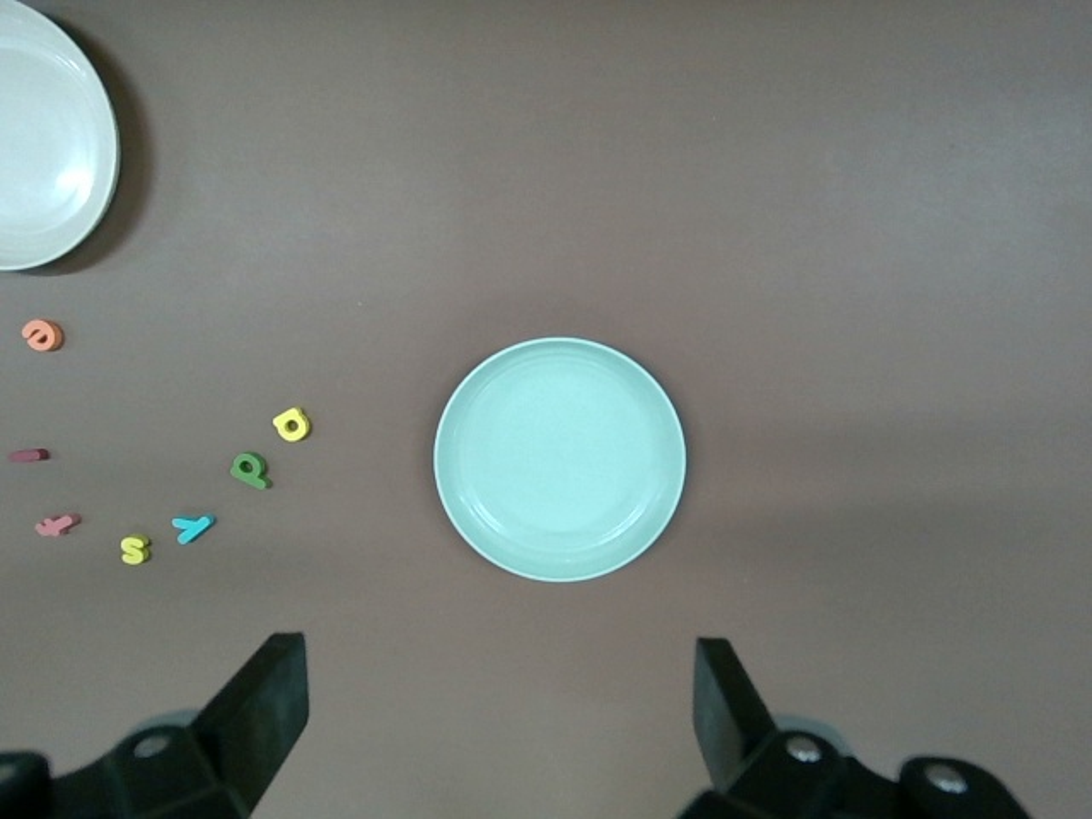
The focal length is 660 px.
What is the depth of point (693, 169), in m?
0.506
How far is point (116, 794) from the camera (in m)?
0.096
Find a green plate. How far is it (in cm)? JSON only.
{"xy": [560, 459], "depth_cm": 54.3}
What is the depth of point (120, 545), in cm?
57.7
